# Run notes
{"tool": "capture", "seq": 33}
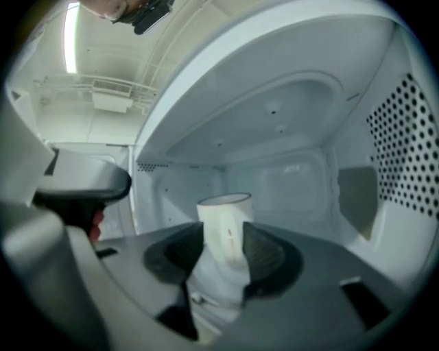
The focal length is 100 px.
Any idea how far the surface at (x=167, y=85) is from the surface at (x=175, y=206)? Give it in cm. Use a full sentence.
The direct distance between the surface at (x=167, y=85) and the surface at (x=175, y=206) works out to 22.0 cm.
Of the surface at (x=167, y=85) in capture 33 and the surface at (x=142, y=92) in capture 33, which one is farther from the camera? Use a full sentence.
Measured from the camera, the farther of the surface at (x=142, y=92) in capture 33 and the surface at (x=167, y=85) in capture 33 is the surface at (x=142, y=92) in capture 33.
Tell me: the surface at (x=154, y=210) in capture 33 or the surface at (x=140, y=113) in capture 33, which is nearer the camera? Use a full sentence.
Of the surface at (x=154, y=210) in capture 33 and the surface at (x=140, y=113) in capture 33, the lower depth value goes to the surface at (x=154, y=210) in capture 33.
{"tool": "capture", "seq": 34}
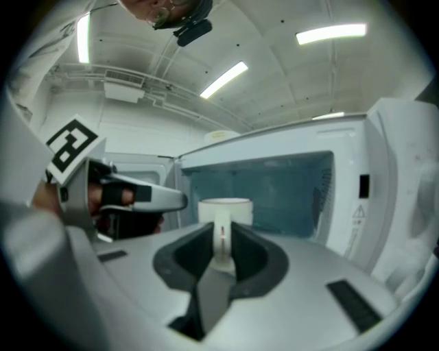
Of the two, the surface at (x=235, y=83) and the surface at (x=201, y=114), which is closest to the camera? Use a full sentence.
Between the surface at (x=235, y=83) and the surface at (x=201, y=114), the one more in the foreground is the surface at (x=235, y=83).
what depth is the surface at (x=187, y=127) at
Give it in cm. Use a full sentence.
Relative to the camera, the surface at (x=187, y=127) sits at a depth of 331.7 cm.
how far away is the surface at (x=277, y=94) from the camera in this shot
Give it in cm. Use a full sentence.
Relative to the camera, the surface at (x=277, y=94) sits at a depth of 298.8 cm.
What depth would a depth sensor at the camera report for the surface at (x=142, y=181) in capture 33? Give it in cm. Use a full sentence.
Measured from the camera, the surface at (x=142, y=181) in capture 33 is 15.6 cm away.
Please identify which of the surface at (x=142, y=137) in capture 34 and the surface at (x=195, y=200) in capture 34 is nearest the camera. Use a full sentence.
Of the surface at (x=142, y=137) in capture 34 and the surface at (x=195, y=200) in capture 34, the lower depth value goes to the surface at (x=195, y=200) in capture 34.
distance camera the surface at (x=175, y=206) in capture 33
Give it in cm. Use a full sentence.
The estimated depth of the surface at (x=175, y=206) in capture 33 from the camera is 21.7 cm.
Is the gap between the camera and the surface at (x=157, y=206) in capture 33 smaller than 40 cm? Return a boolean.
true
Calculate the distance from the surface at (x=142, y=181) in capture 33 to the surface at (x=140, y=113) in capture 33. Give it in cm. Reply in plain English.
Straight-line distance, the surface at (x=142, y=181) in capture 33 to the surface at (x=140, y=113) in capture 33: 370.7 cm.
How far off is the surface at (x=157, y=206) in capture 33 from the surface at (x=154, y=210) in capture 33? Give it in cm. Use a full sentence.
The surface at (x=154, y=210) in capture 33 and the surface at (x=157, y=206) in capture 33 are 1.2 cm apart.
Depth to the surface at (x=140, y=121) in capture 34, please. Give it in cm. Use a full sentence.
Relative to the camera, the surface at (x=140, y=121) in capture 34 sits at a depth of 232.2 cm.
